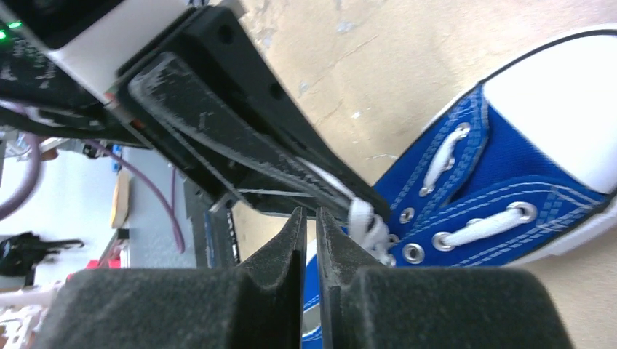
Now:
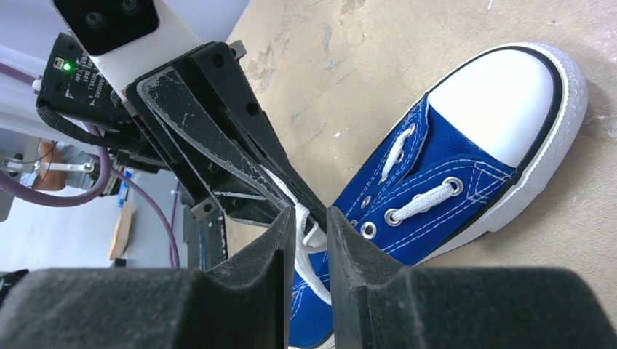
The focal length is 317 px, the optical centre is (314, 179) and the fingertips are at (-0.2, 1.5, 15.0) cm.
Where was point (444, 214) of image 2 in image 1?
[506, 241]
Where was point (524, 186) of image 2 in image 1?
[613, 215]
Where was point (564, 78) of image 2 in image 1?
out of view
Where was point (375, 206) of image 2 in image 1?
[422, 226]
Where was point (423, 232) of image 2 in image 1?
[479, 259]
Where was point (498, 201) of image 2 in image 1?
[575, 229]
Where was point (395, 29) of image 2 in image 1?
out of view
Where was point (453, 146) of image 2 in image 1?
[522, 160]
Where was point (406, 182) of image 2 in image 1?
[461, 202]
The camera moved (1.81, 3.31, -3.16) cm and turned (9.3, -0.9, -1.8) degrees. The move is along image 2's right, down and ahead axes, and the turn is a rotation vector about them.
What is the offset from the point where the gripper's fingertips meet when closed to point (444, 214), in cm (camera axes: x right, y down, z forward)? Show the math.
Match in image 1: (506, 241)
Lens distortion: small
Without the rotation = (506, 241) rotated by (-9.3, 0.9, 1.8) degrees = (519, 304)
Shift in y = 304 − 214 = 90 px
Pixels from centre = 304 − 179 = 125 px
Depth = (focal length × move down − pixels from centre × move ahead) / shift = (317 × 3.31 − 125 × (-3.16)) / 90 = (1049.27 − (-395)) / 90 = 1444.27 / 90 = 16.0 cm
Right of the camera = (x − centre x) × depth / focal length = (444 − 314) × 16.0 / 317 = 6.6 cm
Down from the camera = (y − centre y) × depth / focal length = (214 − 179) × 16.0 / 317 = 1.8 cm
From the fingertips = (right, down, depth) − fingertips = (6.6, 1.8, 16.0) − (-0.2, 1.5, 15.0) = (6.8, 0.3, 1.0) cm
Between the fingers? no
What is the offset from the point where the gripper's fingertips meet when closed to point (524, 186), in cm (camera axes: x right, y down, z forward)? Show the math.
Match in image 1: (613, 215)
Lens distortion: small
Without the rotation = (613, 215) rotated by (-9.3, 0.9, 1.8) degrees = (631, 280)
Shift in x = 631 − 524 = 107 px
Pixels from centre = 631 − 314 = 317 px
Depth = (focal length × move right − pixels from centre × move ahead) / shift = (317 × 1.81 − 317 × (-3.16)) / 107 = (573.77 − (-1001.72)) / 107 = 1575.49 / 107 = 14.7 cm
Right of the camera ≈ 9.9 cm
Down from the camera ≈ 0.3 cm
From the fingertips = (right, down, depth) − fingertips = (9.9, 0.3, 14.7) − (-0.2, 1.5, 15.0) = (10.1, -1.2, -0.3) cm
Between the fingers? no
